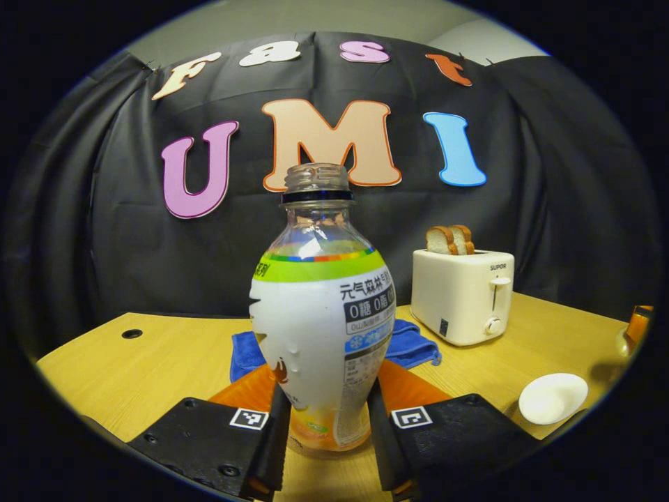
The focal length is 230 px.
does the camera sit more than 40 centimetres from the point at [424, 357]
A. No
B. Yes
A
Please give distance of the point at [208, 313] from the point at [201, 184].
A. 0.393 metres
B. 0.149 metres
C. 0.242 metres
A
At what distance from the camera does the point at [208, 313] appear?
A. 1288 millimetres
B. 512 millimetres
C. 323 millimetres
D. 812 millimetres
B
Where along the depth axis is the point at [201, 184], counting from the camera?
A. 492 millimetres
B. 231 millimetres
A
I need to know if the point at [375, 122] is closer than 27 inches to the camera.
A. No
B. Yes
B
